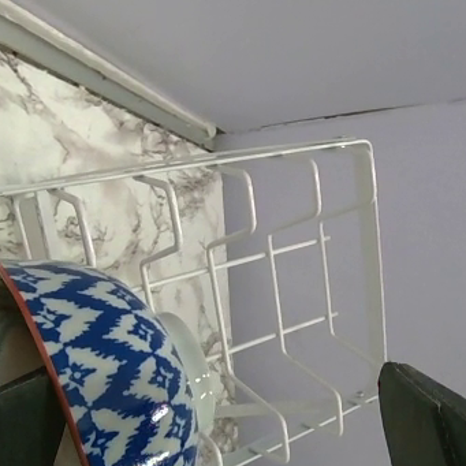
- Should the jaws be shifted right to match up with the blue-and-white bowl at pixel [111, 358]? Reply YES or NO.
- NO
- How far forward until the jaws are level with the rack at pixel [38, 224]?
- Roughly 17.8 centimeters
